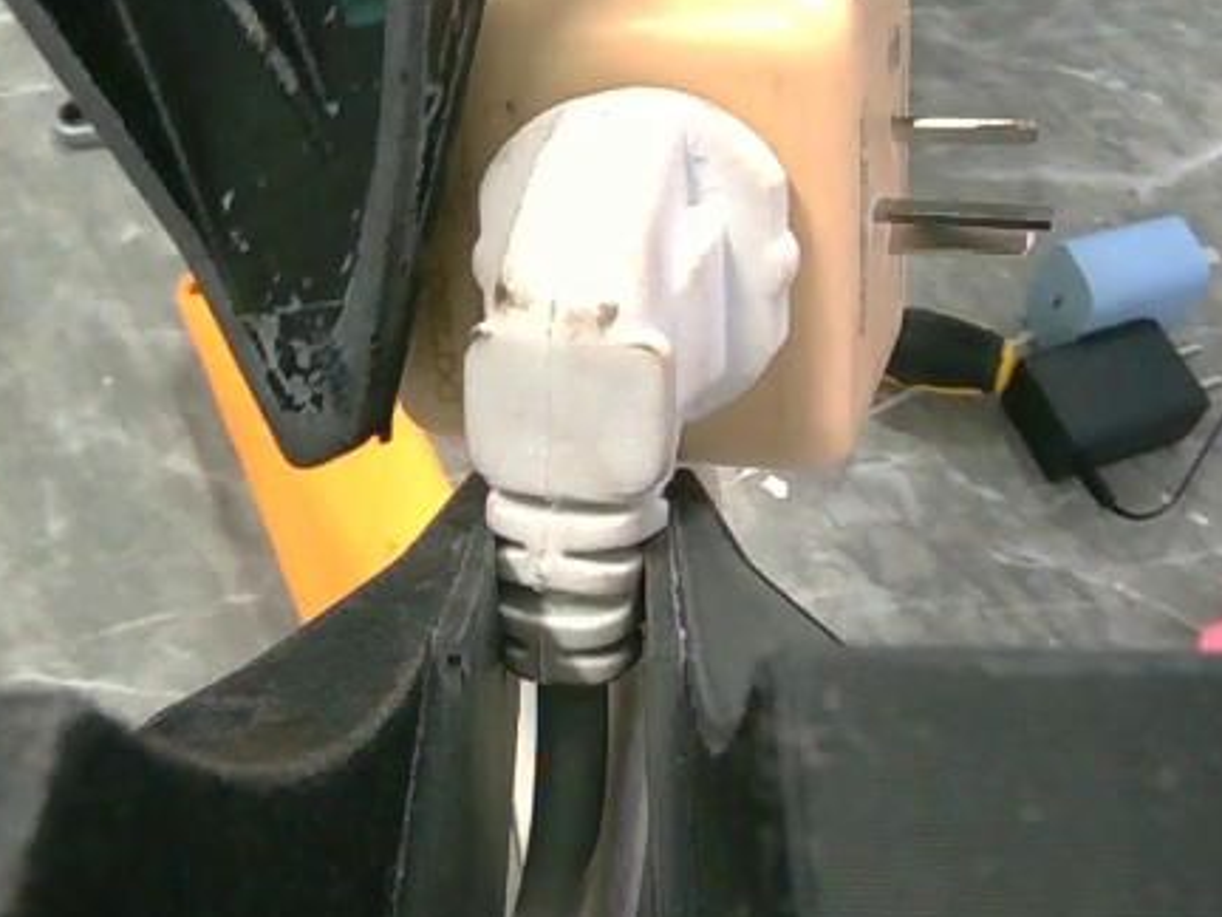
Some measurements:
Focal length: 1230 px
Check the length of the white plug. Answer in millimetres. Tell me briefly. Around 55 millimeters, longest side.
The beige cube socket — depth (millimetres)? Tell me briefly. I'd say 120 millimeters.
